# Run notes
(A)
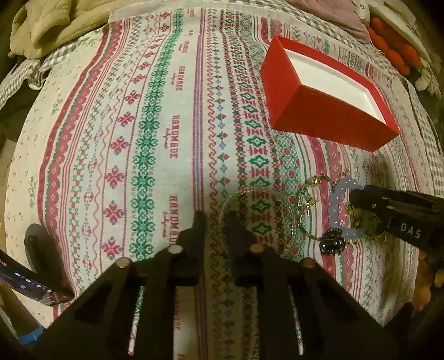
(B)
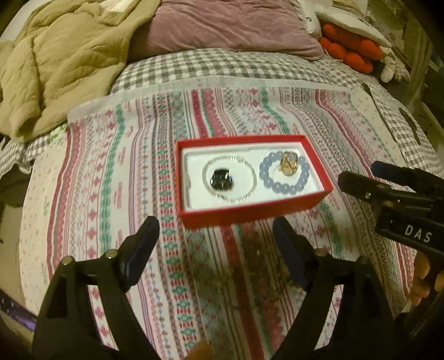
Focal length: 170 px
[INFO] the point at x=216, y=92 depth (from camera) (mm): 319
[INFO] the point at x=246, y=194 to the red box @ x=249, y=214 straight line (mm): 23
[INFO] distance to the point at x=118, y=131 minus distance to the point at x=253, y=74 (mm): -57
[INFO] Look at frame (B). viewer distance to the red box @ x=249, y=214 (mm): 178
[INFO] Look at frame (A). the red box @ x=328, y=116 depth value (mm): 121
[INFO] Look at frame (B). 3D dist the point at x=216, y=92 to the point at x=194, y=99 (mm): 48
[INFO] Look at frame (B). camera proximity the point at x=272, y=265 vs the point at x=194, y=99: point at x=272, y=265
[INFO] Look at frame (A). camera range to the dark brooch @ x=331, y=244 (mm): 119
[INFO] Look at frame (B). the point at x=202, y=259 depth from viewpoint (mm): 176
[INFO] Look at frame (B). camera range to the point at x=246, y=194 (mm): 185
